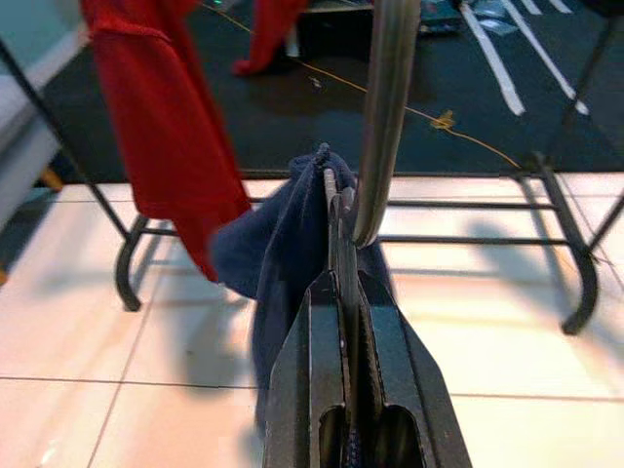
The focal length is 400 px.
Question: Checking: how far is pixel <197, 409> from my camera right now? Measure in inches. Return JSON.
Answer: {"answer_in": 31.1}

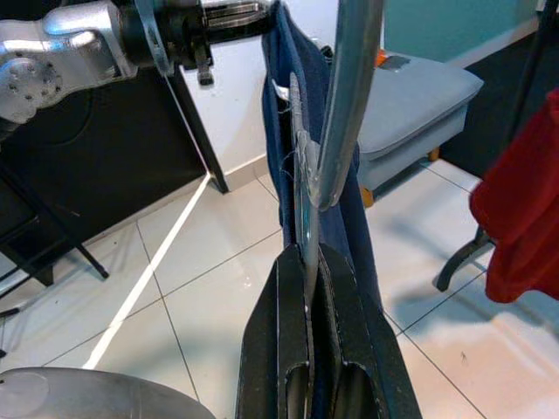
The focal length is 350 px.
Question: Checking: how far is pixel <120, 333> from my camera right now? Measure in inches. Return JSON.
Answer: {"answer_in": 43.0}

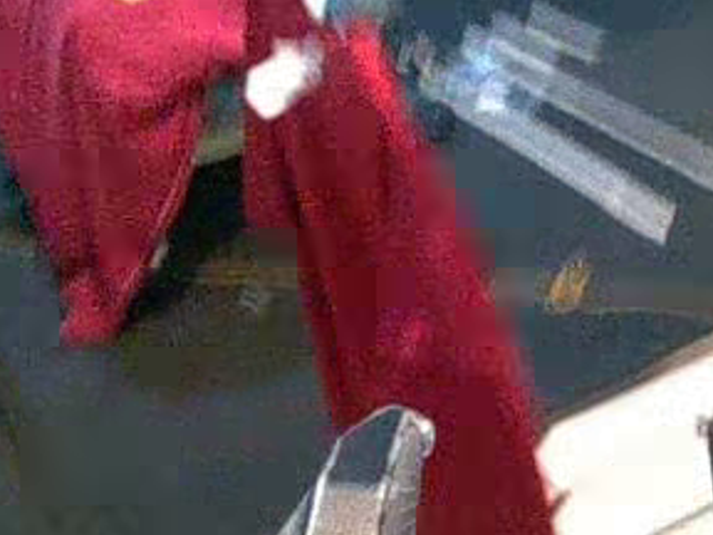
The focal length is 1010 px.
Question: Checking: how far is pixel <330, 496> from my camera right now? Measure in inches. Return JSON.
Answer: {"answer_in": 3.5}

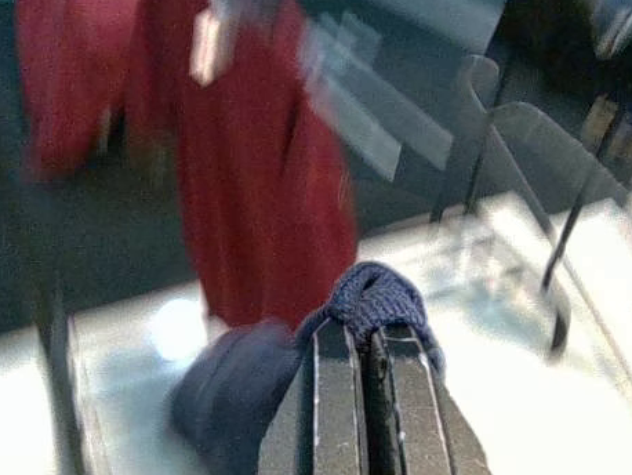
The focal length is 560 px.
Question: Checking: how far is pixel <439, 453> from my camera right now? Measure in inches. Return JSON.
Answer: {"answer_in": 2.8}

